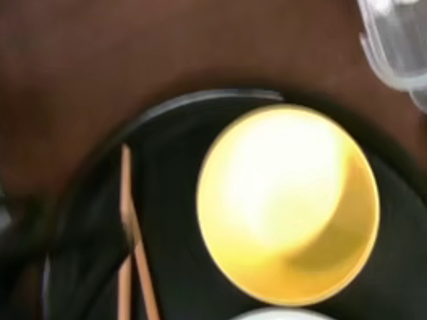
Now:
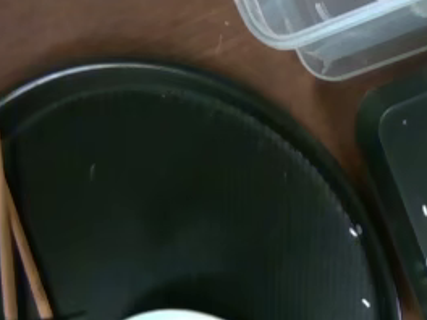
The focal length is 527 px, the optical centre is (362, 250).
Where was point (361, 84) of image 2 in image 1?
out of view
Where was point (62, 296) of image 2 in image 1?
[169, 303]
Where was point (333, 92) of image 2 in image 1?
out of view
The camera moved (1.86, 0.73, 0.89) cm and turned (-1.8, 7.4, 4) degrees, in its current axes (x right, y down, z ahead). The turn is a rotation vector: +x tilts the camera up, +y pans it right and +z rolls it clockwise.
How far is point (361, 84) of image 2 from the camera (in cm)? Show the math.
In image 1: out of view, so can't triangulate
Depth by eye ≈ 32.7 cm
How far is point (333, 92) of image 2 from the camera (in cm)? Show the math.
In image 1: out of view, so can't triangulate
Depth by eye ≈ 33.1 cm
